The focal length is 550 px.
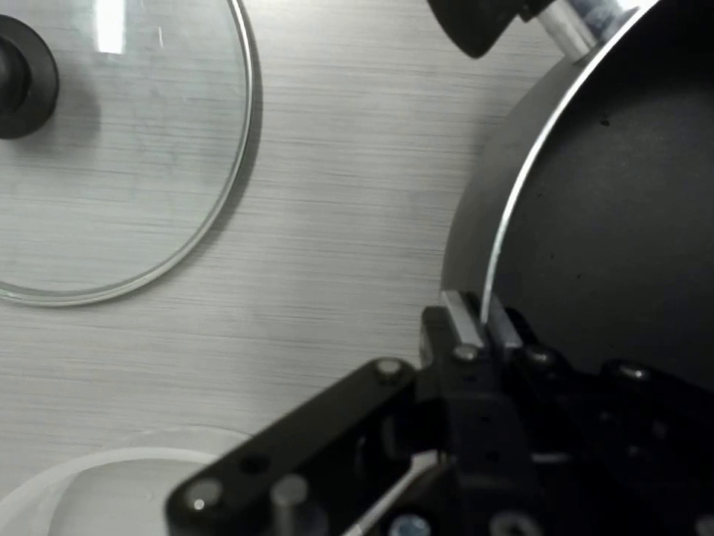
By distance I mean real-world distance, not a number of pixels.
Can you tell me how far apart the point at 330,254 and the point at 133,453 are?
0.507 feet

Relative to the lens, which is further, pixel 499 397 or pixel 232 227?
pixel 232 227

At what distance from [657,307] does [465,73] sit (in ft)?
0.517

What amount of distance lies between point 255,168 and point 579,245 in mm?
186

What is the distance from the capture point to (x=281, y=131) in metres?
0.310

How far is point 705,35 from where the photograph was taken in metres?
0.177

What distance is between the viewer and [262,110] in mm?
308

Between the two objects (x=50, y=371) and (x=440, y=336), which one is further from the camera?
(x=50, y=371)

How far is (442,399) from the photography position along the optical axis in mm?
113

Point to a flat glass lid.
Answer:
[136,201]

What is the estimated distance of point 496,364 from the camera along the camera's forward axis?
132 millimetres

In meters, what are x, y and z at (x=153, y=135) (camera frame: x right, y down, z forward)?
(-0.116, -0.075, 0.313)

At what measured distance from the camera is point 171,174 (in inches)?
12.49

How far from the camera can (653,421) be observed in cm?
11.1

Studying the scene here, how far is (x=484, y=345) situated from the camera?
0.134 m

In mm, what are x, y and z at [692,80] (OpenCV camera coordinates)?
(120, -67, 193)

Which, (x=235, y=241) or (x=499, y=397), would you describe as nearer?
(x=499, y=397)

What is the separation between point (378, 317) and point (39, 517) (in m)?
0.268
